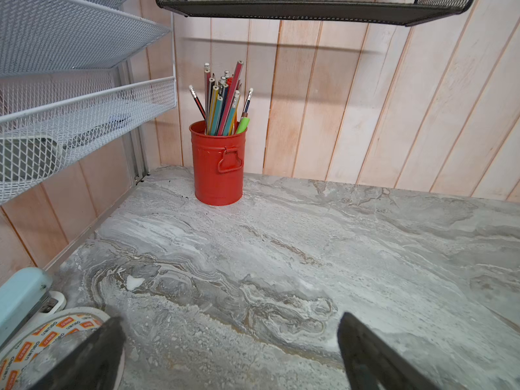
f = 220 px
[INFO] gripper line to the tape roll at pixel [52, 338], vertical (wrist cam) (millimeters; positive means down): +106
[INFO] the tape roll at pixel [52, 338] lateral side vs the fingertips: left
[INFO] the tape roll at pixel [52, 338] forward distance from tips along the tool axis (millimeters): 58
